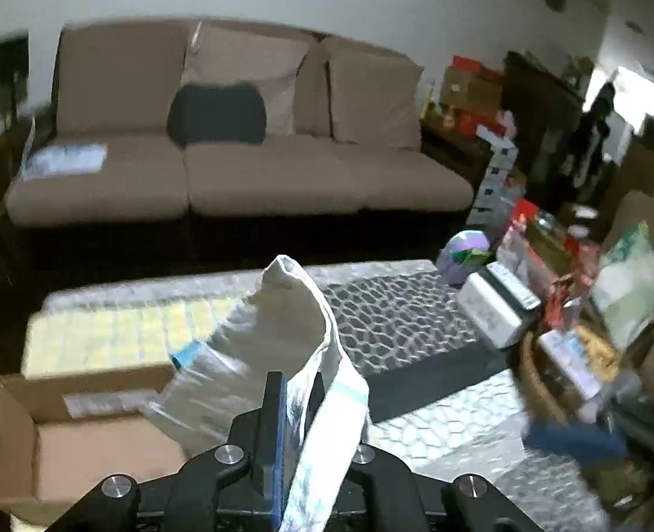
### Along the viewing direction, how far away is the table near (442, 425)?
54.8 centimeters

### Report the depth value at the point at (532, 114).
213.1 centimeters

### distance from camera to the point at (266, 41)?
135.1 centimeters

